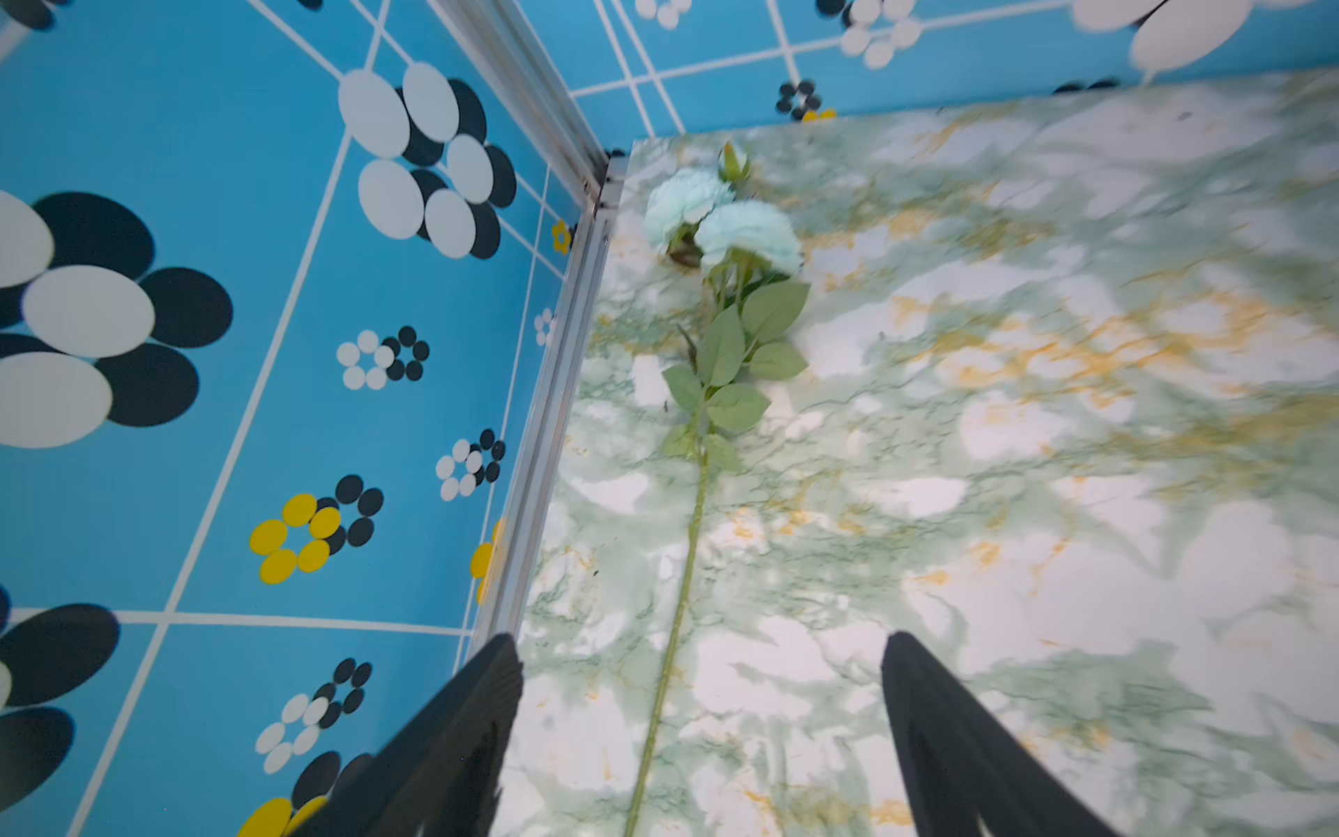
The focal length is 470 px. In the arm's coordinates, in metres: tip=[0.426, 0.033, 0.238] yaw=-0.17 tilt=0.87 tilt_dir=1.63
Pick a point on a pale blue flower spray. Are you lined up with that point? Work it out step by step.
Pale blue flower spray: at (750, 233)
Spot straight below the gripper: (782, 608)
Offset right in the image: about 0.001 m
Offset up in the image: about 0.214 m
Image right, in the arm's axes = (cos(yaw), sin(yaw)) = (cos(-0.17), sin(-0.17)) = (0.986, -0.169)
Image up, in the arm's axes = (-sin(yaw), cos(yaw)) = (0.169, 0.986)
Move = offset right * image right + offset up * image up = 0.001 * (0.986, -0.169) + 0.214 * (0.169, 0.986) = (0.037, 0.211) m
Target = tip + move = (0.426, 0.033) + (0.037, 0.211) = (0.463, 0.244) m
Length of the move = sqrt(0.037^2 + 0.211^2) = 0.214 m
Lined up (within 0.02 m)? 0.214 >= 0.02, so no
